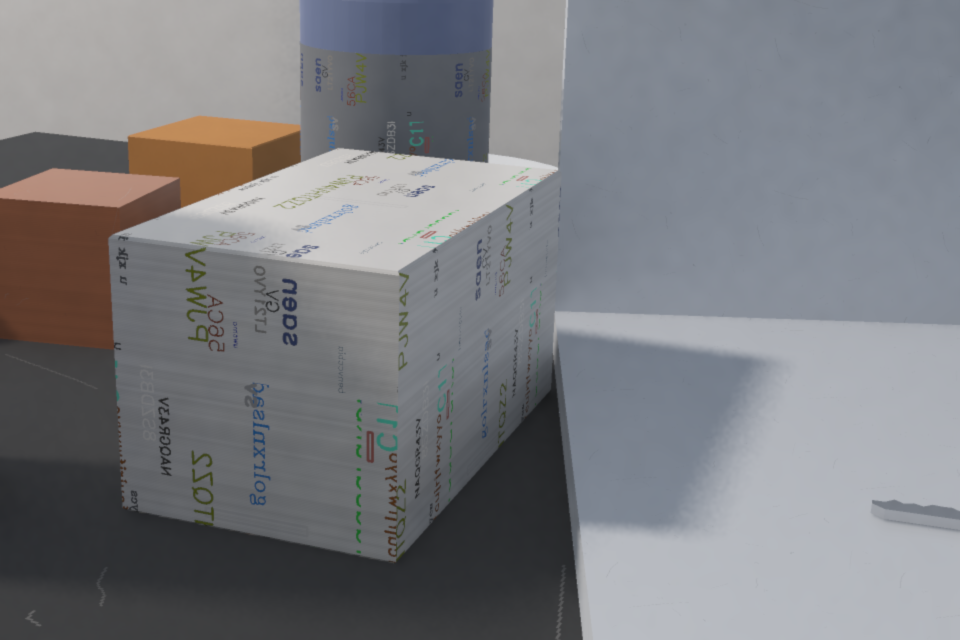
Of the box near [333, 345] and the block near [69, 250], which sits deeper in the scene?
=> It would be the block.
Can you see whether the surface at [365, 164] or the surface at [374, 448] is farther from the camera?
=> My answer is the surface at [365, 164].
How far does the camera sit from the surface at [442, 588]?
=> 12.4 inches from the camera.
How far back from the lens is the surface at [600, 119]?
=> I'd estimate 17.9 inches.
is the camera less than 130 inches away from the surface at [90, 32]
=> Yes.
I'd like the distance from the camera to the surface at [243, 161].
=> I'd estimate 20.8 inches.
